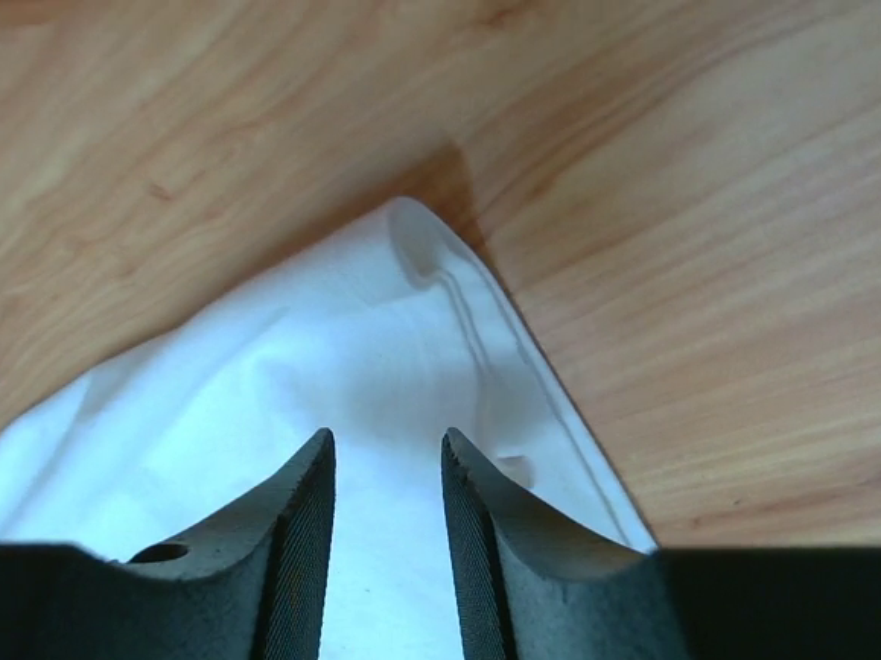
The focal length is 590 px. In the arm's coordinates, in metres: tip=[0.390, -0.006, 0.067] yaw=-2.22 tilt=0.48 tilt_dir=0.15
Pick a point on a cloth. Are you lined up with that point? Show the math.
Cloth: at (381, 338)
Spot straight below the gripper: (445, 349)
Offset right in the picture ≈ -0.022 m
Offset up in the picture ≈ -0.001 m
Picture right, in the arm's axes = (cos(yaw), sin(yaw)) = (cos(-2.22), sin(-2.22)) = (-0.605, -0.797)
Picture up, in the arm's axes = (-sin(yaw), cos(yaw)) = (0.797, -0.605)
Move = offset right × picture right + offset up × picture up = -0.022 × (-0.605, -0.797) + (-0.001) × (0.797, -0.605) = (0.013, 0.018) m
New position = tip + move = (0.390, -0.006) + (0.013, 0.018) = (0.403, 0.012) m
Distance to move = √(0.013² + 0.018²) = 0.022 m
Lined up (within 0.02 m)? 0.022 ≥ 0.02, so no
